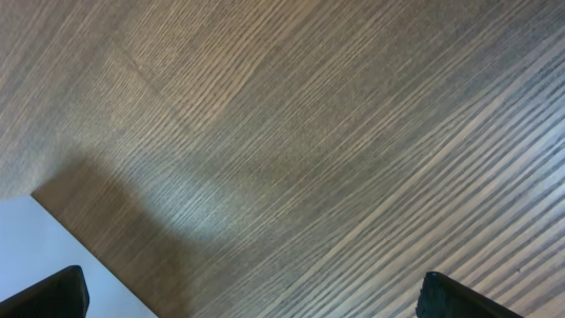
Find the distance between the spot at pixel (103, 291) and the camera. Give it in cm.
24.7 centimeters
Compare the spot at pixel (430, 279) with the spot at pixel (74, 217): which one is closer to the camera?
The spot at pixel (430, 279)
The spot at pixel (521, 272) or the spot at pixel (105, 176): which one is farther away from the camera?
The spot at pixel (105, 176)
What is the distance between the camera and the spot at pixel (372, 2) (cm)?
21.6 centimeters
